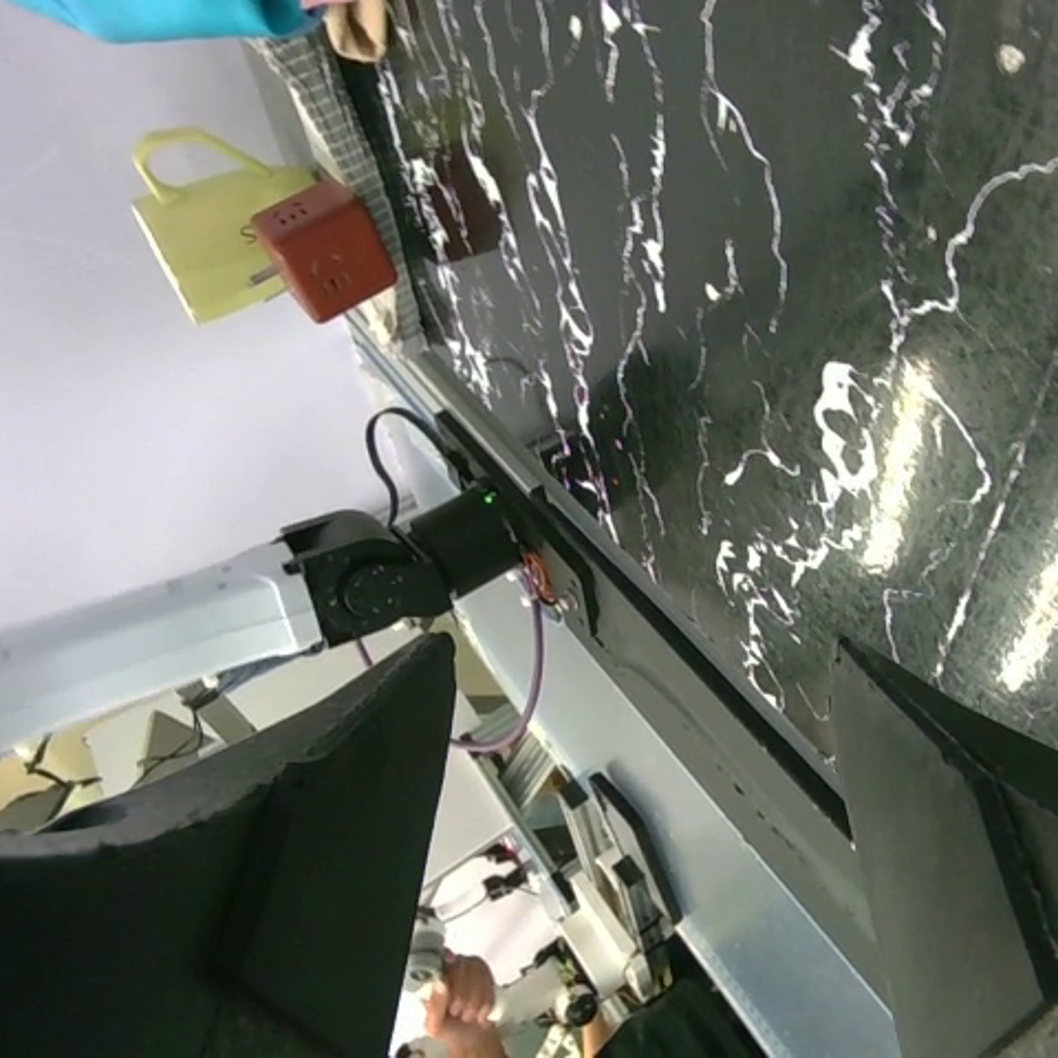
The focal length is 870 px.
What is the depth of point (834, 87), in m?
0.192
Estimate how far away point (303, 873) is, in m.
0.085
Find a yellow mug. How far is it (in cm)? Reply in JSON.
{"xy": [186, 192], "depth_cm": 53.1}
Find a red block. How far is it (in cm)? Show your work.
Pixel: (325, 247)
Endpoints: (295, 193), (357, 305)
Apparent size = sqrt((357 - 295)^2 + (305 - 193)^2) = 128 px
Actual size: about 7.0 cm
Distance from the camera = focal length * actual size / apparent size = 870 * 7.0 / 128 = 47.6 cm
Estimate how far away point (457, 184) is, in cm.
40.5
